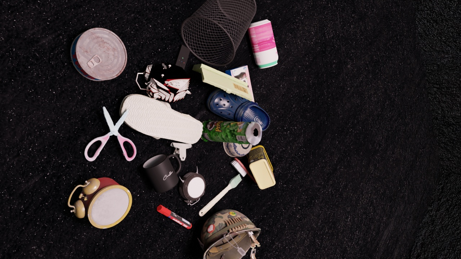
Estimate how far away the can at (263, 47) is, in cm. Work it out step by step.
Opposite edges: (258, 21), (268, 67)
Actual size across the view ≈ 17.7 cm
Size in the image = √((268 - 258)² + (67 - 21)²) = 47 px
Focal length ≈ 330 px
Distance = focal length × actual size / size in the image = 330 × 17.7 / 47 = 124.3 cm
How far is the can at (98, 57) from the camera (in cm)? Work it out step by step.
Opposite edges: (70, 54), (127, 54)
Actual size across the view ≈ 14.6 cm
Size in the image = 127 - 70 = 57 px
Distance = focal length × actual size / size in the image = 330 × 14.6 / 57 = 84.5 cm
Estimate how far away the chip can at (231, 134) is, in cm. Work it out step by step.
Opposite edges: (202, 129), (262, 134)
Actual size across the view ≈ 18.9 cm
Size in the image = √((262 - 202)² + (134 - 129)²) = 60 px
Distance = focal length × actual size / size in the image = 330 × 18.9 / 60 = 103.9 cm
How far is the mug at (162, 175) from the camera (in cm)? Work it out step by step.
Opposite edges: (142, 166), (181, 166)
Actual size across the view ≈ 11.5 cm
Size in the image = 181 - 142 = 39 px
Distance = focal length × actual size / size in the image = 330 × 11.5 / 39 = 97.3 cm
